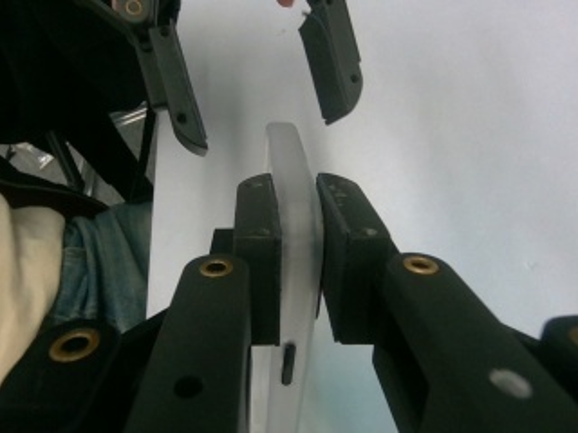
Prompt: What's the distance to point <409, 406> from the camera position?
Options: 10.9 cm | 6.6 cm
Response: 6.6 cm

Prompt: Which is farther from the spot the photo was taken from, point <261, 56> or point <522, 305>?
Options: point <261, 56> | point <522, 305>
Response: point <261, 56>

Prompt: what is distance of point <212, 210> to the camera
Options: 30.1 cm | 160.6 cm | 91.9 cm | 52.5 cm
Response: 30.1 cm

Prompt: Tell me how far into the scene point <461, 219> sits, measured from the camera.
Options: 23.5 cm | 15.1 cm
Response: 23.5 cm

Prompt: Could you check if point <251, 127> is closer to the camera than 20 cm?
Options: Yes | No
Response: No

Prompt: i need the depth for point <91, 302>
Options: 7.5 cm | 31.8 cm | 15.5 cm | 3.7 cm
Response: 31.8 cm

Prompt: Please estimate how far point <91, 302> lies from point <522, 305>.
Options: 14.2 cm | 30.6 cm
Response: 30.6 cm

Prompt: What's the 3D distance point <251, 127> to point <212, 210>?
Options: 1.9 cm | 3.9 cm | 7.7 cm
Response: 7.7 cm

